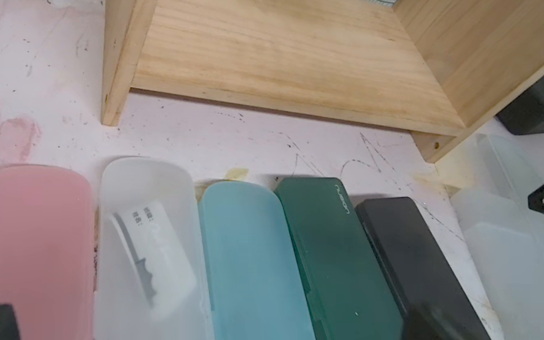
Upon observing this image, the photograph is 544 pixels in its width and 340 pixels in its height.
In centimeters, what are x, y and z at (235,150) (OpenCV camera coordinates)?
(-3.8, -1.9, 40.3)

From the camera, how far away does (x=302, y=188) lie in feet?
1.258

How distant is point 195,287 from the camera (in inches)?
11.78

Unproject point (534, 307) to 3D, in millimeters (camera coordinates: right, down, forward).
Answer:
(257, 122, 486)

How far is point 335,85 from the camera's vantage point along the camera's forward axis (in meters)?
0.420

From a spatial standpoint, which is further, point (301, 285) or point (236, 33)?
point (236, 33)

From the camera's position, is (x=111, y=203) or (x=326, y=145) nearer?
(x=111, y=203)

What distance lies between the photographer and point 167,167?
335 millimetres

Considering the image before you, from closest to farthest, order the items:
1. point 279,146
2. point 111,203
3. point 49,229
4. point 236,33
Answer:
point 49,229
point 111,203
point 236,33
point 279,146

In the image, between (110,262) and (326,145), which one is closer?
(110,262)

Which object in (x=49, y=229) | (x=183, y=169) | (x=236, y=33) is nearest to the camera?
(x=49, y=229)

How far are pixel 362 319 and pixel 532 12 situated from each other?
0.325 metres

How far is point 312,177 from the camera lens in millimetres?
396

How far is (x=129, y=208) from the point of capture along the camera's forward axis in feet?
0.984

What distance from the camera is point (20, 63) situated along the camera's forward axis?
331 mm

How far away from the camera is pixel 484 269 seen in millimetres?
482

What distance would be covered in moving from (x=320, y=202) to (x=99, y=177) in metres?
0.192

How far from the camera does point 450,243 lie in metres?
0.480

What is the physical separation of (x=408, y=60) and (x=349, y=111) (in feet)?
0.513

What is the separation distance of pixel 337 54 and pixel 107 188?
28.0 cm

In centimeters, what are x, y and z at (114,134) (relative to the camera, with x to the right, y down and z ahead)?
(-13.8, -2.9, 34.4)

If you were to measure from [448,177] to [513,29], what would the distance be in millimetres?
175

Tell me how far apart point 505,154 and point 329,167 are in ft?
1.049
